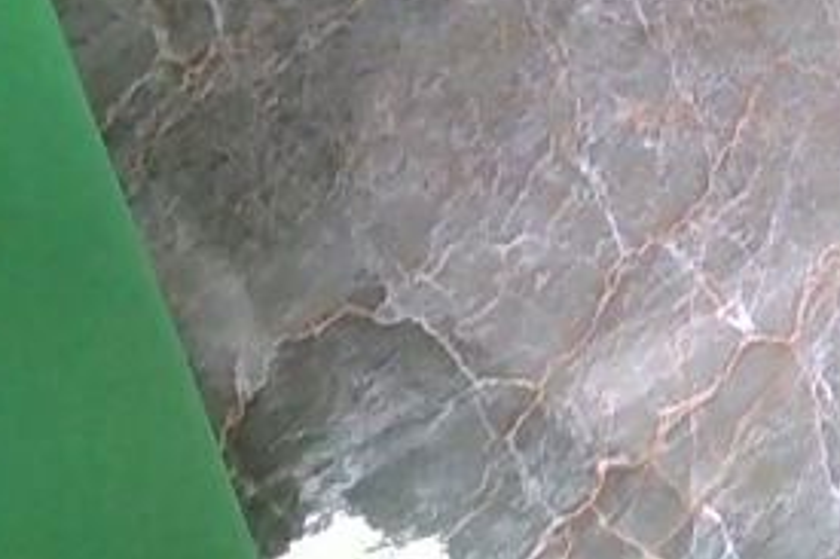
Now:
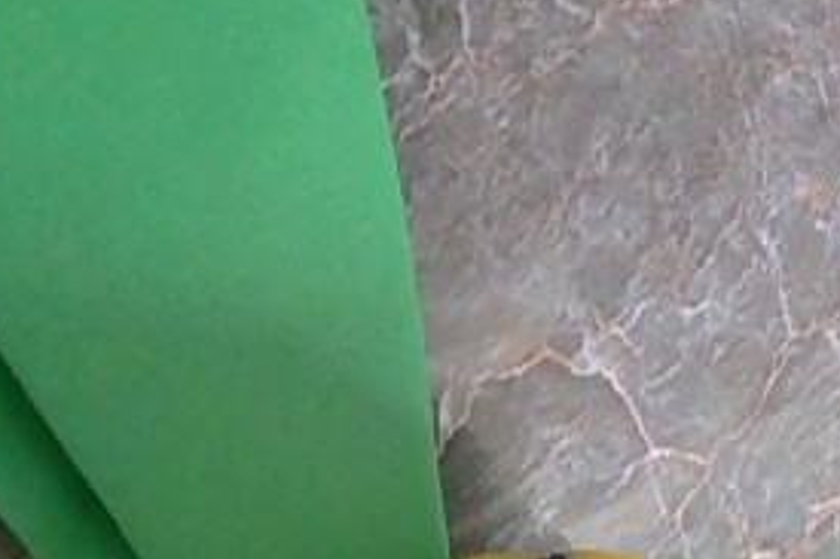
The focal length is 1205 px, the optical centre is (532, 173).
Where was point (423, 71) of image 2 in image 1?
[176, 66]
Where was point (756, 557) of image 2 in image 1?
[603, 464]
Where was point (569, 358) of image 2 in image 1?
[372, 310]
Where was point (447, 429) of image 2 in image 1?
[246, 393]
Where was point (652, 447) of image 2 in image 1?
[474, 379]
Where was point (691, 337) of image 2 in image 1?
[509, 271]
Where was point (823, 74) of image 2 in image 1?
out of view
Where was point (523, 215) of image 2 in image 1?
[305, 184]
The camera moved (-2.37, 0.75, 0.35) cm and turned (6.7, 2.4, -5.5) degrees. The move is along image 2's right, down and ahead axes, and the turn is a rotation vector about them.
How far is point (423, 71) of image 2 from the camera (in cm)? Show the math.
Match in image 1: (176, 66)
Lens distortion: small
Without the rotation = (176, 66) rotated by (-6.7, -2.4, 5.5) degrees = (128, 170)
Parallax in x = 128 - 423 = -295 px
Pixels from centre = 128 - 532 = -404 px
Depth = (focal length · move right - pixels from centre · move ahead) / parallax = (1205 · (-2.37) - (-404) · 0.35) / (-295) = (-2855.85 - (-141.4)) / (-295) = -2714.45 / (-295) = 9.2 cm
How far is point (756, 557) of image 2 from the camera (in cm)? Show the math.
Match in image 1: (603, 464)
Lens distortion: small
Without the rotation = (603, 464) rotated by (-6.7, -2.4, 5.5) degrees = (518, 621)
Parallax in x = 518 - 756 = -238 px
Pixels from centre = 518 - 532 = -14 px
Depth = (focal length · move right - pixels from centre · move ahead) / parallax = (1205 · (-2.37) - (-14) · 0.35) / (-238) = (-2855.85 - (-4.9)) / (-238) = -2850.95 / (-238) = 12.0 cm
